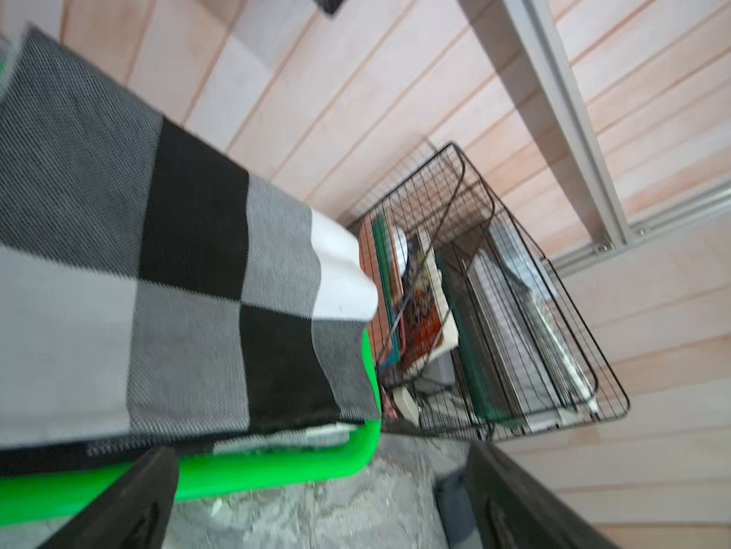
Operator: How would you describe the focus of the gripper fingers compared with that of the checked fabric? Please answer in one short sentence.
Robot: The gripper fingers appear blurred, whereas the checked fabric is noticeably sharper.
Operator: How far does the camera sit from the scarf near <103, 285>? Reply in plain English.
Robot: The scarf near <103, 285> is at a depth of 19.0 cm.
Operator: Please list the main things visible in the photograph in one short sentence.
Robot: The photograph shows a checkered cloth, a bright green rim, a wire basket holding assorted items, wood-look planks, a metal rail, a grey patterned surface and two dark gripper fingers.
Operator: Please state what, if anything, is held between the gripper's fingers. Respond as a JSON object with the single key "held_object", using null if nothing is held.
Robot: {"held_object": null}
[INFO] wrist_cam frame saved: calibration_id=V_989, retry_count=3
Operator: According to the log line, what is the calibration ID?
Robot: V_989
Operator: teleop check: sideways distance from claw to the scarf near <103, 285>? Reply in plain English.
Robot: The sideways correction needed to align the end effector with the scarf near <103, 285> is 13.5 cm left.
